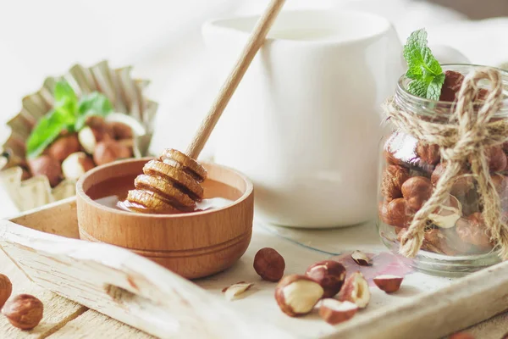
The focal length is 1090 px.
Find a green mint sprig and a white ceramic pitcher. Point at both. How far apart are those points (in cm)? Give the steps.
Green mint sprig: at (65, 116), depth ≈ 75.5 cm
White ceramic pitcher: at (308, 113), depth ≈ 55.5 cm
Offset across the image ≈ 15.9 cm
Depth offset = 75.5 - 55.5 = 20.0 cm
Total distance = √(offset across the image² + depth offset²) = √(15.9² + 20.0²) = 25.6 cm
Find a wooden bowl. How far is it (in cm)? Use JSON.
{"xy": [173, 231], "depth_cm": 50.3}
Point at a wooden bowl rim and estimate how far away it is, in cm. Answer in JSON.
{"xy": [157, 216], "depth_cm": 50.1}
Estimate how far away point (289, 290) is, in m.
0.48
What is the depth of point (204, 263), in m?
0.51
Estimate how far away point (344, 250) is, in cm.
55.6
